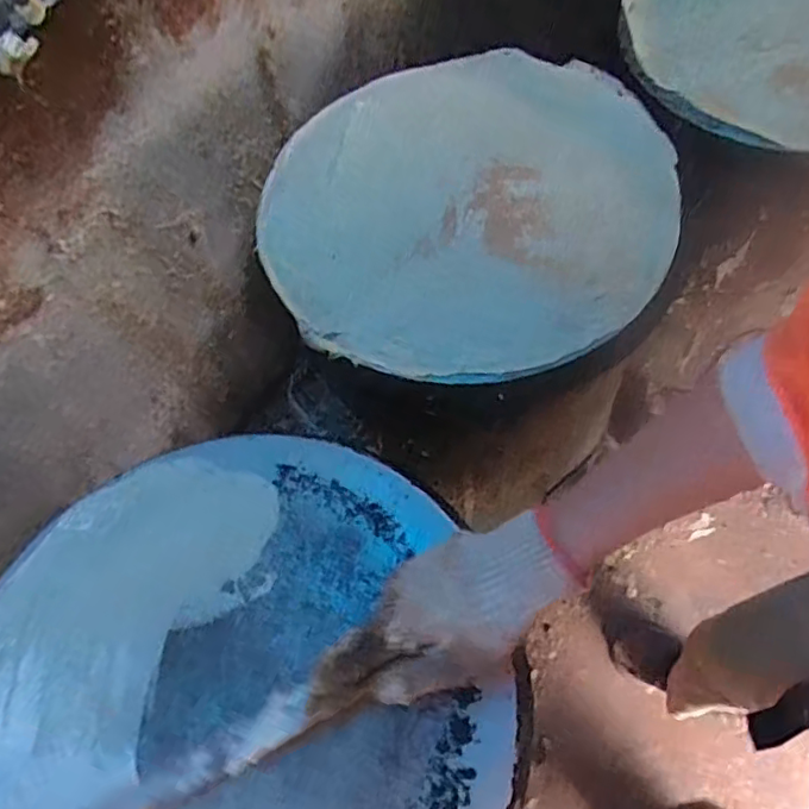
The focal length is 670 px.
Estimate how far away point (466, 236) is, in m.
0.582
